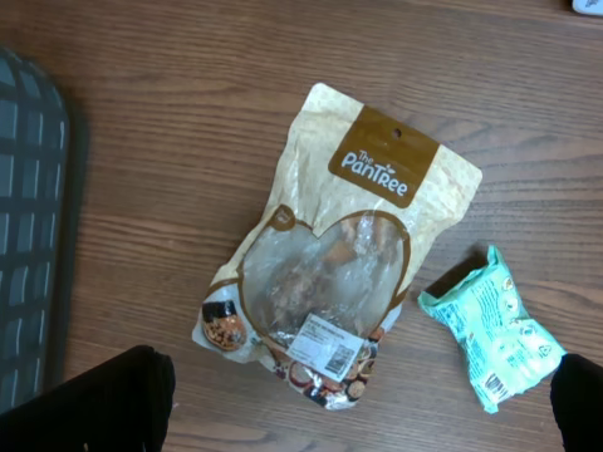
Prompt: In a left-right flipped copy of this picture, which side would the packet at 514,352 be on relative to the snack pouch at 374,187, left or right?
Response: Left

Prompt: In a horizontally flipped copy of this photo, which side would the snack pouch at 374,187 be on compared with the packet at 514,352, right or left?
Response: Right

